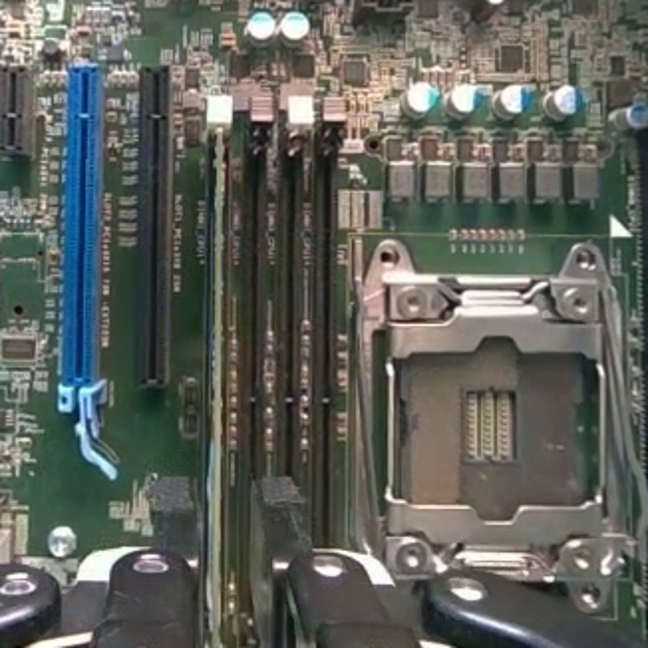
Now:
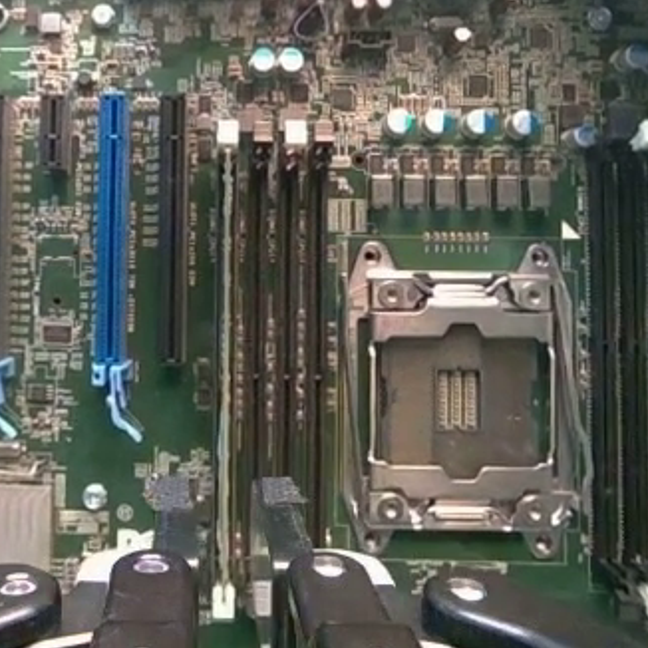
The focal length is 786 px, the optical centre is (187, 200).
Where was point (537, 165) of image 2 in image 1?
[582, 151]
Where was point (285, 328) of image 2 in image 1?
[287, 343]
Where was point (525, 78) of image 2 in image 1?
[567, 49]
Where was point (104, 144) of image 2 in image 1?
[73, 124]
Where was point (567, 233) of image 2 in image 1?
[617, 230]
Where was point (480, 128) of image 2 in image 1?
[515, 106]
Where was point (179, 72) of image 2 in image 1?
[163, 41]
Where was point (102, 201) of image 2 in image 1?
[70, 192]
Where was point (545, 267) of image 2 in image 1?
[592, 270]
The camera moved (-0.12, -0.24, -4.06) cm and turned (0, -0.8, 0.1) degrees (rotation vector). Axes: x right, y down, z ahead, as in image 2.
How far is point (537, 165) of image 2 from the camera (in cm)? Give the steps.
In image 1: (582, 151)
Lens distortion: small
Corrected for the turn = (582, 151) rotated by (0, 0.8, -0.1) degrees = (596, 150)
Parallax in x = 596 - 537 = 59 px
Pixels from centre = 596 - 187 = 409 px
Depth = (focal length * move right - pixels from centre * move ahead) / parallax = (786 * (-0.12) - 409 * (-4.06)) / 59 = (-94.32 - (-1660.54)) / 59 = 1566.22 / 59 = 26.5 cm
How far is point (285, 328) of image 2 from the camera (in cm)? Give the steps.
In image 1: (287, 343)
Lens distortion: small
Corrected for the turn = (287, 343) rotated by (0, 0.8, -0.1) degrees = (298, 343)
Parallax in y = 343 - 328 = 15 px
Pixels from centre = 343 - 200 = 143 px
Depth = (focal length * move down - pixels from centre * move ahead) / parallax = (786 * (-0.24) - 143 * (-4.06)) / 15 = (-188.64 - (-580.58)) / 15 = 391.94 / 15 = 26.1 cm
